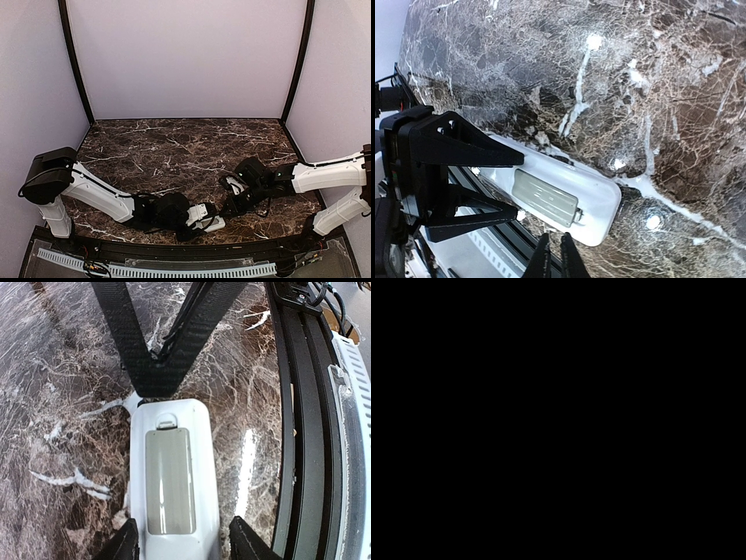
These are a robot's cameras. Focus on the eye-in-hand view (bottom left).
What offset, measured in the gripper's frame, separates the fingertips from the black rail seen at [301, 426] in cm? Reply in plain English.
9.1 centimetres right, 2.9 centimetres up and 5.9 centimetres forward.
fingertips to the grey cover seen at [168, 481], forward component along the gripper's pointing direction only in cm? Reply in plain English.
About 1.4 centimetres along the axis.
What lateral offset do the fingertips have to make up to be aligned with the white remote control seen at [174, 426] in cm? Reply in plain English.
Estimate: 0.6 centimetres left.
Estimate how far the grey cover seen at [168, 481] sits to the left or right of the gripper tips. Report lengths in cm. Reply in plain English.
0.9 centimetres left or so.
How far must the jaws travel forward to reach the level of the white remote control seen at [174, 426] in cm? Reply in plain English.
Approximately 3.7 centimetres.
